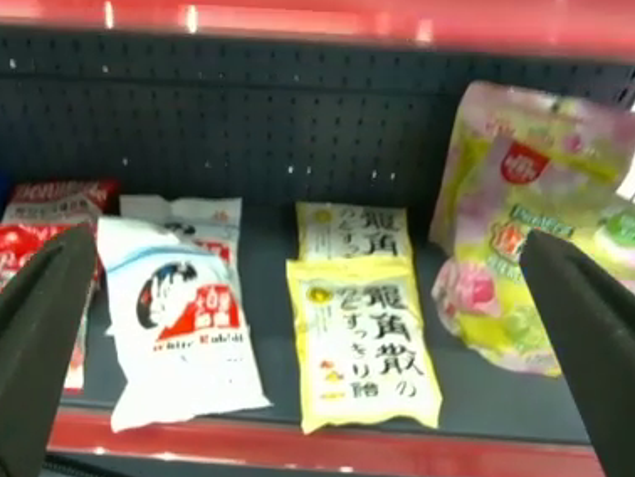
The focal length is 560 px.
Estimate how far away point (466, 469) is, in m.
0.503
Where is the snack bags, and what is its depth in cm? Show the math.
Position in the image: (365, 336)
Edge pixels: (298, 350), (423, 338)
Span in the image = sqrt((423 - 298)^2 + (350 - 338)^2) = 126 px
Real span: about 12.3 cm
Depth = focal length * real span / span in the image = 560 * 12.3 / 126 = 54.7 cm
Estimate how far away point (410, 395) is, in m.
0.498
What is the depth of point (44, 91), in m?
0.577
